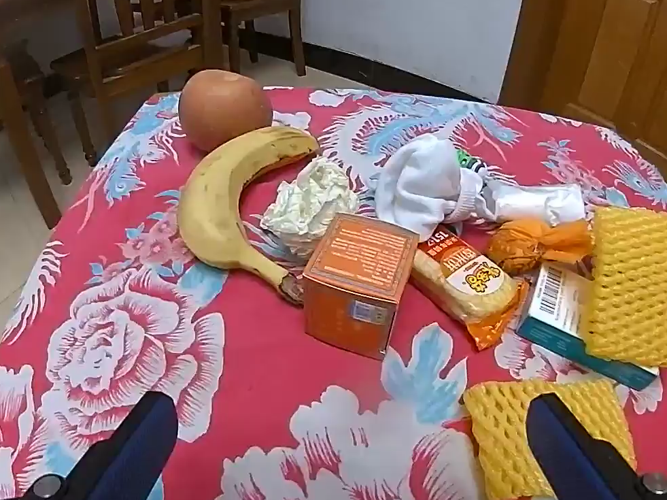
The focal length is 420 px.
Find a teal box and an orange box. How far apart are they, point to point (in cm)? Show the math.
Teal box: pixel (563, 329), depth ≈ 20.2 cm
Orange box: pixel (355, 285), depth ≈ 18.0 cm
Offset in the image plane ≈ 11.3 cm
Depth offset = 20.2 - 18.0 = 2.2 cm
Straight-line distance = sqrt(offset in the image plane^2 + depth offset^2) = sqrt(11.3^2 + 2.2^2) = 11.5 cm
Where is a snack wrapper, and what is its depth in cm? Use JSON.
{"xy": [471, 285], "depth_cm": 21.4}
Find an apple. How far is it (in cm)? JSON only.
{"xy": [224, 108], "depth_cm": 28.3}
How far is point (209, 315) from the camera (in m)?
0.215
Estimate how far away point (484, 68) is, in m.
1.375
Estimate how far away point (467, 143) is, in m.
0.363
